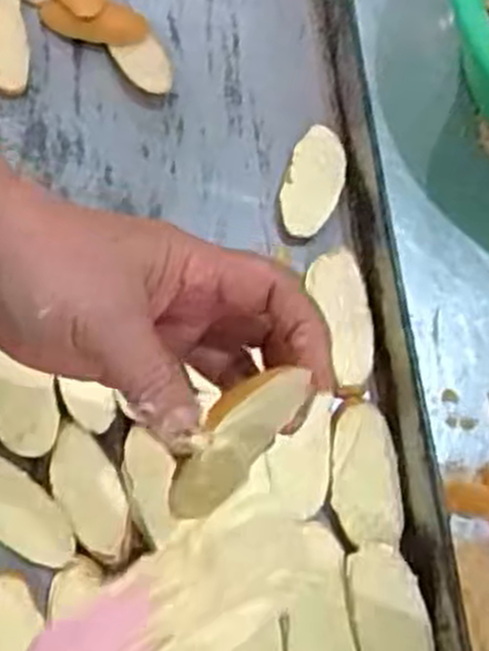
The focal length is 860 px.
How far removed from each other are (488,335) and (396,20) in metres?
0.254

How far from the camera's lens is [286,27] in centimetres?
62.7

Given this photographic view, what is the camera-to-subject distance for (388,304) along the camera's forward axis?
1.763 feet

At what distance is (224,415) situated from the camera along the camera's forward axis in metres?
0.293

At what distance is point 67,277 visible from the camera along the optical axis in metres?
0.288

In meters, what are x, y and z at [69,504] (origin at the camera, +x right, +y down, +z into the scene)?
(-0.104, 0.103, 0.514)

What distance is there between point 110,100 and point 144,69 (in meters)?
0.035

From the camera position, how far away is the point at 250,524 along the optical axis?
283 mm

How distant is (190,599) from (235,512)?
0.104 ft

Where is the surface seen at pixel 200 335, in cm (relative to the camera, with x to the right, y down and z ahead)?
(-1.8, 0.3, 34.2)

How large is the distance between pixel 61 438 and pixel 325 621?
184 millimetres

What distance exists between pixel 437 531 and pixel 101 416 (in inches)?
7.98

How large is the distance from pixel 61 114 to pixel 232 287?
0.336m

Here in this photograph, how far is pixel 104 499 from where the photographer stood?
1.697 feet

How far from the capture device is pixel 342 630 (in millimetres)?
527

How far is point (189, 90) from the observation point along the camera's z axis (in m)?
0.608

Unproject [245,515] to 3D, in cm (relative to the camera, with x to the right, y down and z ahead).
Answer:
(0.0, 5.8, 28.0)

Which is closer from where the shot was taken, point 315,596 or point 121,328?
point 121,328

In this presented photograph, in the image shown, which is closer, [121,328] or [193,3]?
[121,328]

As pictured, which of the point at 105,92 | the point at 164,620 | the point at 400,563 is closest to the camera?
the point at 164,620

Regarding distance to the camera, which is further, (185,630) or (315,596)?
(315,596)

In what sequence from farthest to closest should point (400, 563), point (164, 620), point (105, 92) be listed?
point (105, 92)
point (400, 563)
point (164, 620)

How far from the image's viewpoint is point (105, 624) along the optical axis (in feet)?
0.901
